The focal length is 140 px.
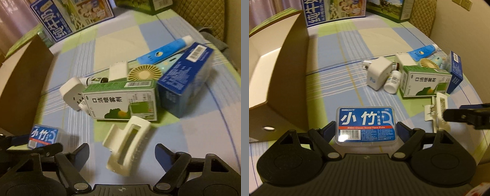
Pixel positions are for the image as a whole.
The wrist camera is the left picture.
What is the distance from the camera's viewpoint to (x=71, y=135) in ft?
0.836

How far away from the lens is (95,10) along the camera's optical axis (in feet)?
1.526

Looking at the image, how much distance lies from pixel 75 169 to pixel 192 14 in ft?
2.597

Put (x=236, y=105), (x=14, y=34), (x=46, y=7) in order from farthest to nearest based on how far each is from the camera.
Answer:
(x=14, y=34)
(x=46, y=7)
(x=236, y=105)

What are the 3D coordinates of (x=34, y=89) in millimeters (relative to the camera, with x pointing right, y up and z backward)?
(-245, 31, -350)

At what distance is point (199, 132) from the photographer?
18.4 cm

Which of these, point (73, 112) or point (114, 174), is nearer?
point (114, 174)

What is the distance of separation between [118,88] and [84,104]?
86 mm

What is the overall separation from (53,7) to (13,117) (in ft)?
1.400

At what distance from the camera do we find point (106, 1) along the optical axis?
1.441ft

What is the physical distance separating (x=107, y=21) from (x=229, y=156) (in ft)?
1.856

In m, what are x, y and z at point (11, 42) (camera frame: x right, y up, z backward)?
(-1.352, 0.744, -1.266)

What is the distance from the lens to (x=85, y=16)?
18.92 inches

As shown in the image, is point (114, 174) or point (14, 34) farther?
point (14, 34)

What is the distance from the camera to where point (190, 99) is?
0.201m

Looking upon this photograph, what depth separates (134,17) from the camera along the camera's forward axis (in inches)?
17.95

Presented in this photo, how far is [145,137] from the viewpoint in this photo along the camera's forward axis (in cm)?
20.9
